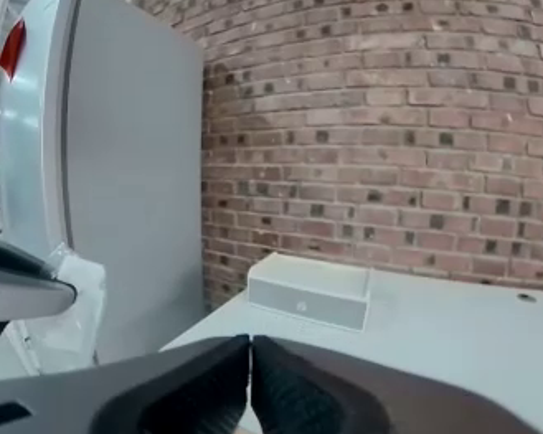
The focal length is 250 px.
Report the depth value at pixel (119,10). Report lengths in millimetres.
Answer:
454 mm.
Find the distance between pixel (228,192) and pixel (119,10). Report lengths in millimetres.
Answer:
677 mm.
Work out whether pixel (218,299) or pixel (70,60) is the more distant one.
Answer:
Pixel (218,299).
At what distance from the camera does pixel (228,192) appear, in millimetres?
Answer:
928 mm.
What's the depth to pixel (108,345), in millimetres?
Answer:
553 mm.
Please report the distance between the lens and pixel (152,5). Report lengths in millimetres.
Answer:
953 mm.
